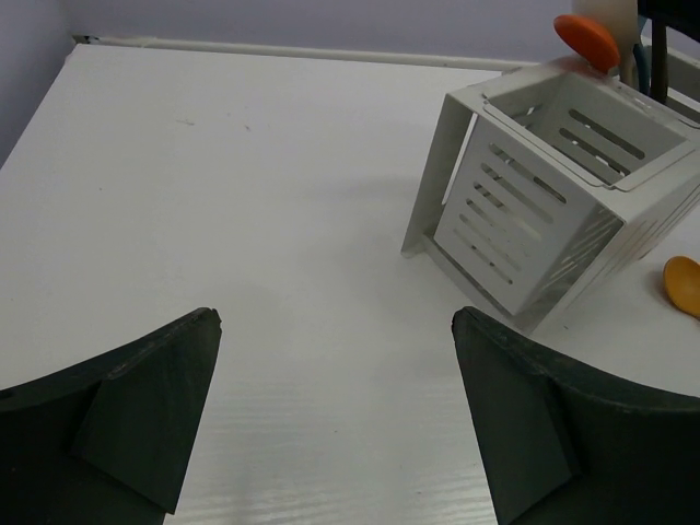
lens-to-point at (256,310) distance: 277 mm
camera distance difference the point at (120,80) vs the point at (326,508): 203 mm
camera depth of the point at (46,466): 67 mm
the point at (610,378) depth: 83 mm
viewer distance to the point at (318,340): 269 mm
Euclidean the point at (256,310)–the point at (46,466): 211 mm
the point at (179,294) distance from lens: 278 mm
